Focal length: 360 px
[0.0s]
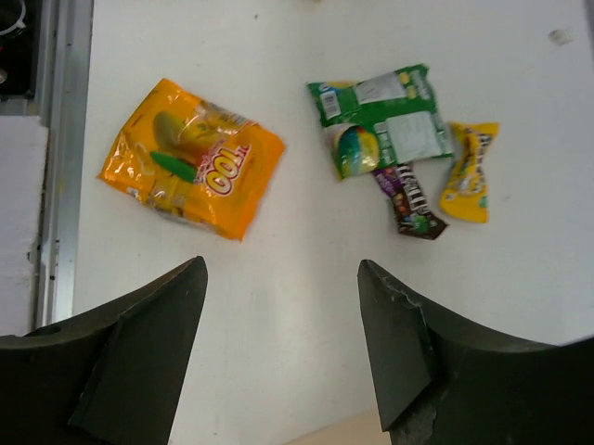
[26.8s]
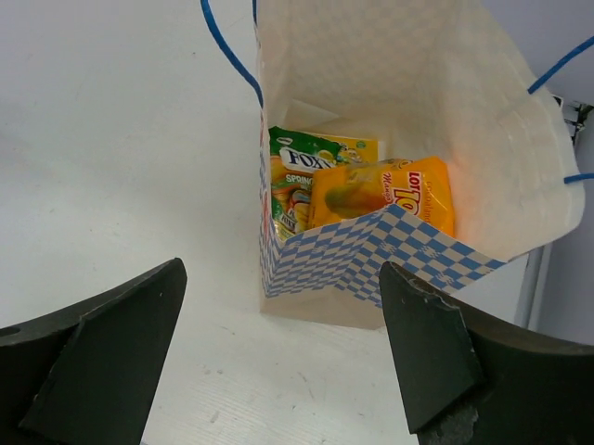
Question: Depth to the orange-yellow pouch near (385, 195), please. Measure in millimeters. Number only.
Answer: 383

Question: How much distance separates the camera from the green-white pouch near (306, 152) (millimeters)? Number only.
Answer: 462

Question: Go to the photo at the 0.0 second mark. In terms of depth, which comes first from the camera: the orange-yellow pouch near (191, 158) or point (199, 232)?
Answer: orange-yellow pouch near (191, 158)

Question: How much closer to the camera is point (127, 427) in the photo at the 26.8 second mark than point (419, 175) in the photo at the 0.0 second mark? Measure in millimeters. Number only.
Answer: 366

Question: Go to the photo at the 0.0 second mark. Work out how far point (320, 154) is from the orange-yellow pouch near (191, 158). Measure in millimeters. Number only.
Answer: 165

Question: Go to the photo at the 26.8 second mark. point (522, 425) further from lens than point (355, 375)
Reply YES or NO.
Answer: NO

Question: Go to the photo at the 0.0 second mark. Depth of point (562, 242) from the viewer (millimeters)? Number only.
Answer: 469

